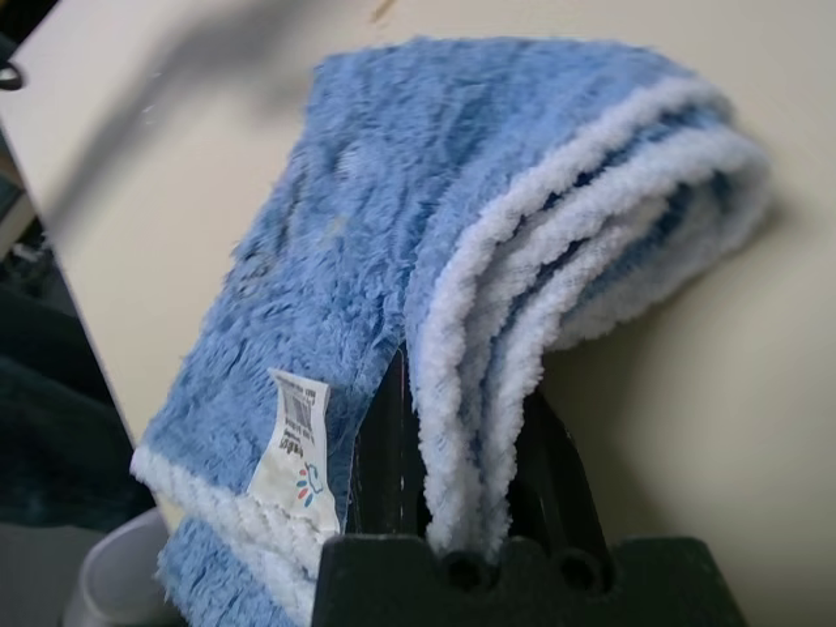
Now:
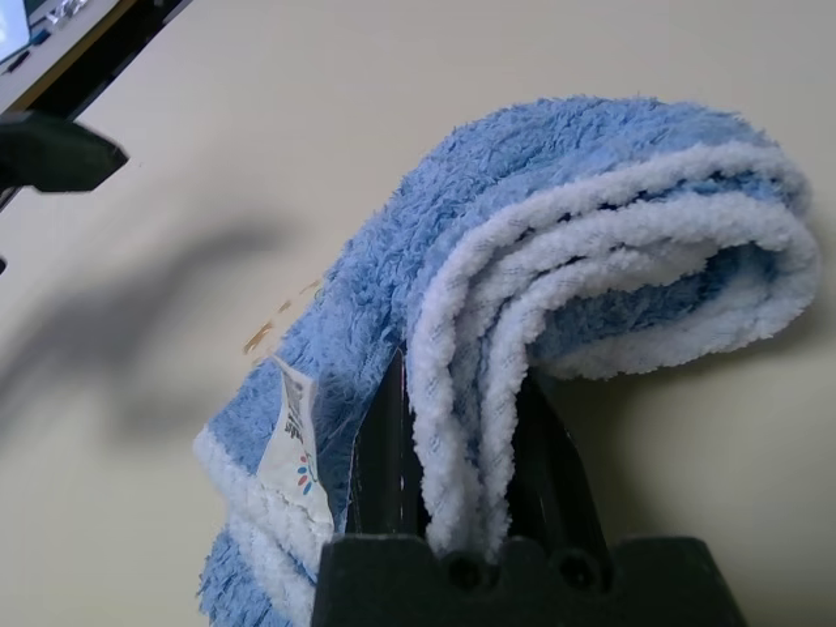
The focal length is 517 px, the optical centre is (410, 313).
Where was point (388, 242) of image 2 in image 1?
moved
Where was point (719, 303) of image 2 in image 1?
moved
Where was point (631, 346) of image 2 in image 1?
moved
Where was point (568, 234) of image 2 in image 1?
moved
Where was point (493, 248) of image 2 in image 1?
moved
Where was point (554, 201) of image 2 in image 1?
moved
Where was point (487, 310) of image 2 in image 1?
moved
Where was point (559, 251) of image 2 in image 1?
moved
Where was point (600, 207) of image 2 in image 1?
moved
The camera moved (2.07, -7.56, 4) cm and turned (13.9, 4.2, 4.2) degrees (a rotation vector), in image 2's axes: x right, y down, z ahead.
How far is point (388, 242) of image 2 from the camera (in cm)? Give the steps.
In image 1: it moved, so can't triangulate
Depth ≈ 12.2 cm
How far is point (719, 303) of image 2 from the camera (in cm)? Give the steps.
In image 1: it moved, so can't triangulate
Depth ≈ 10.8 cm
